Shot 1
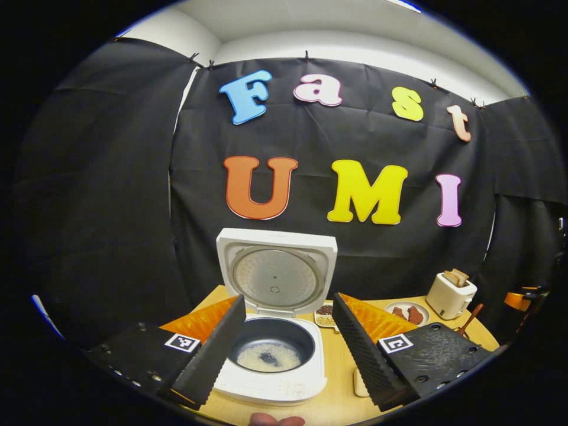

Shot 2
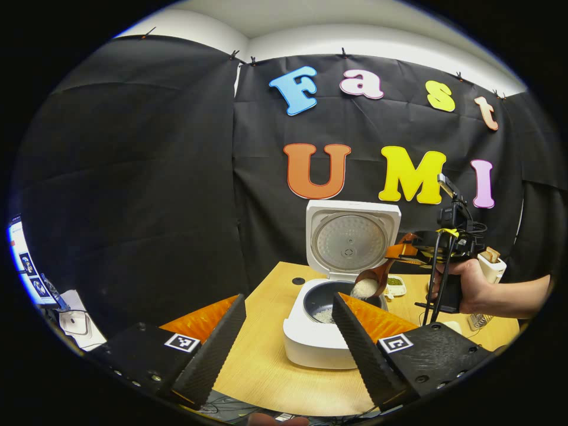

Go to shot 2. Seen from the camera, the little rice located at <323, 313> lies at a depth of 44.1 cm.
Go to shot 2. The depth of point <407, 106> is 60.6 cm.
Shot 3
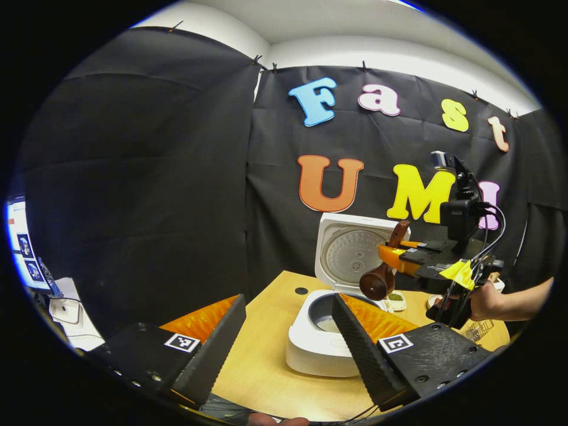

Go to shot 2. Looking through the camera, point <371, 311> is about 10.1 cm away.
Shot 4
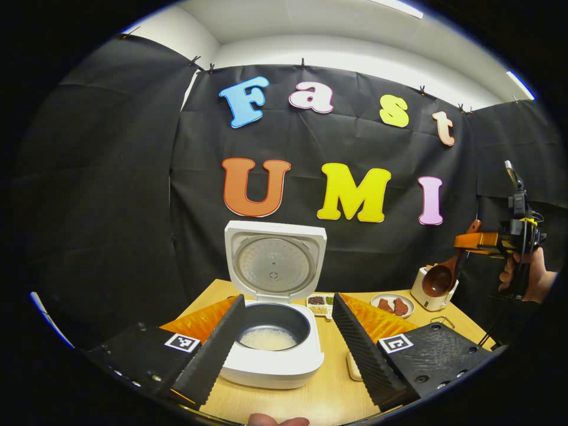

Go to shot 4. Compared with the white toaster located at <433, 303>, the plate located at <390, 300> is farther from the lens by 13.1 cm.
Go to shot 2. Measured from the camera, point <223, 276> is 84.3 cm away.
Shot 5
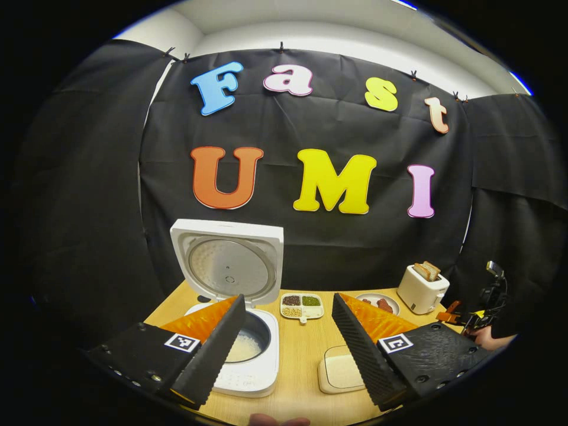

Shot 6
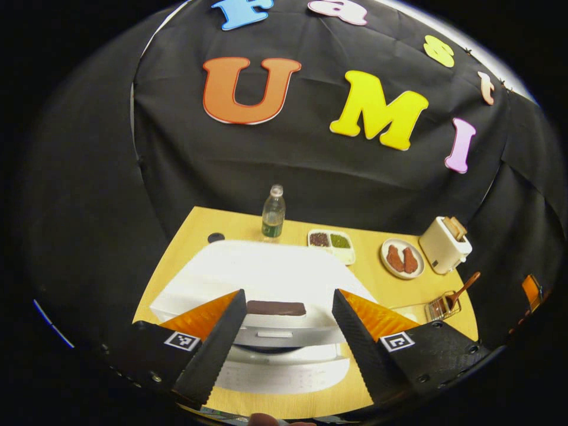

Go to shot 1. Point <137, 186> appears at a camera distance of 54.2 cm.
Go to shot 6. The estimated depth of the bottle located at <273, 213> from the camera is 45.2 cm.
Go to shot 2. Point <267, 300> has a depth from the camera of 55.7 cm.
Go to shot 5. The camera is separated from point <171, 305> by 49.1 cm.
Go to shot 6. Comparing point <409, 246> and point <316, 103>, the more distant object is point <409, 246>.
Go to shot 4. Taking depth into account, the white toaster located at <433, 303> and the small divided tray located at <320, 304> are 46.3 cm apart.
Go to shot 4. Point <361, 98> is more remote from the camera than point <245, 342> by 33.2 cm.
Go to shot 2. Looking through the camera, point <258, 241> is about 95.6 cm away.
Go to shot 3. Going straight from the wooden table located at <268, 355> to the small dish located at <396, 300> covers 53.1 cm.
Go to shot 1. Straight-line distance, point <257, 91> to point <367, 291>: 117.5 cm.
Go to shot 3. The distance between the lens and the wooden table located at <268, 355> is 33.8 cm.
